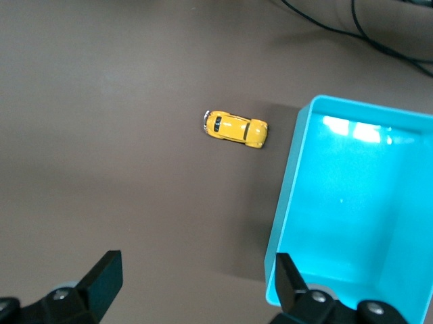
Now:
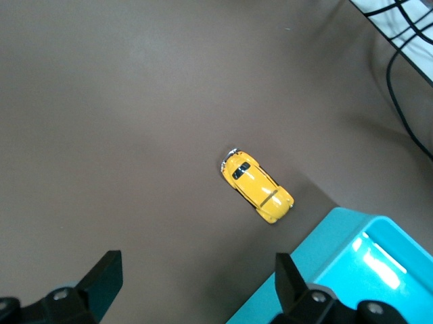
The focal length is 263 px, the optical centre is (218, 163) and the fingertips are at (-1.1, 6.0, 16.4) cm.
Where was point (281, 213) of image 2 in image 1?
[262, 136]
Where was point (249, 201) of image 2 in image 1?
[237, 141]
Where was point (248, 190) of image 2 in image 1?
[232, 134]
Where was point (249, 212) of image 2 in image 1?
[242, 149]
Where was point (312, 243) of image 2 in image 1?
[294, 143]
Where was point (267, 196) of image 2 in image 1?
[244, 130]
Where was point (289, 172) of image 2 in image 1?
[253, 105]
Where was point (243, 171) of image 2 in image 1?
[219, 124]
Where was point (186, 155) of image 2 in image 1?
[178, 136]
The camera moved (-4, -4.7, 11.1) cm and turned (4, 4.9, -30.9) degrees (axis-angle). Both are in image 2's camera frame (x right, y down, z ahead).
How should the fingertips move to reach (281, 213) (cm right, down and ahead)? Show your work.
Match in image 1: (262, 136)
Lens distortion: small
Without the rotation = (262, 136) rotated by (-4, -4.9, 30.9) degrees = (243, 174)
Parallax in y = 174 - 213 = -39 px
Pixels from centre = 174 - 163 = 11 px
Depth = (focal length * move down - pixels from centre * move ahead) / parallax = (263 * (-4.7) - 11 * 11.1) / (-39) = (-1236.1 - 122.1) / (-39) = -1358.2 / (-39) = 34.8 cm
Right of the camera: about 8.4 cm
Down from the camera: about 6.8 cm
From the fingertips = (right, down, depth) - fingertips = (8.4, 6.8, 34.8) - (-1.1, 6.0, 16.4) = (9.5, 0.8, 18.4) cm
If I closed now, would that point be between the fingertips? no
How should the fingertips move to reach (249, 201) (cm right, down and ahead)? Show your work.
Match in image 1: (237, 141)
Lens distortion: small
Without the rotation = (237, 141) rotated by (-4, -4.9, 30.9) degrees = (219, 165)
Parallax in y = 165 - 201 = -36 px
Pixels from centre = 165 - 163 = 2 px
Depth = (focal length * move down - pixels from centre * move ahead) / parallax = (263 * (-4.7) - 2 * 11.1) / (-36) = (-1236.1 - 22.2) / (-36) = -1258.3 / (-36) = 35.0 cm
Right of the camera = (x - centre x) * depth / focal length = (249 - 218) * 35.0 / 263 = 4.1 cm
Down from the camera = (y - centre y) * depth / focal length = (201 - 163) * 35.0 / 263 = 5.1 cm
From the fingertips = (right, down, depth) - fingertips = (4.1, 5.1, 35.0) - (-1.1, 6.0, 16.4) = (5.2, -0.9, 18.6) cm
If I closed now, would that point be between the fingertips? no
